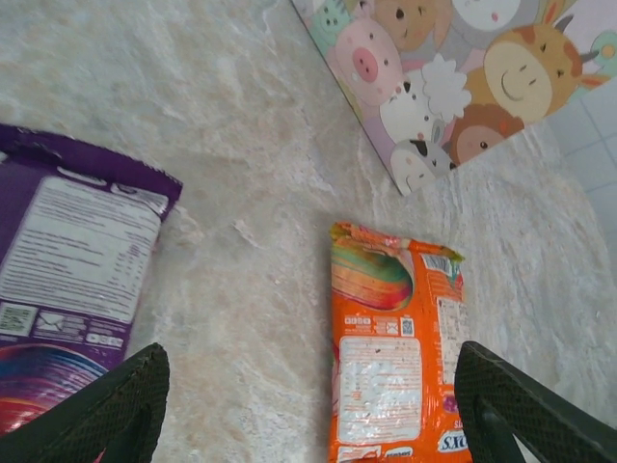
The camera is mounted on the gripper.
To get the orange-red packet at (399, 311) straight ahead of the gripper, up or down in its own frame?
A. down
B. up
A
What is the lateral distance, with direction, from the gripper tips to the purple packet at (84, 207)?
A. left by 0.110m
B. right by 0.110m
A
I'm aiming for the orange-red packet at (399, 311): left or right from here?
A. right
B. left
A
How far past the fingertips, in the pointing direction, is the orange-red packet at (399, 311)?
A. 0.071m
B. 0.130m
B
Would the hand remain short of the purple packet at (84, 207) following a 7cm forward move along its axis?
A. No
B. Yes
B
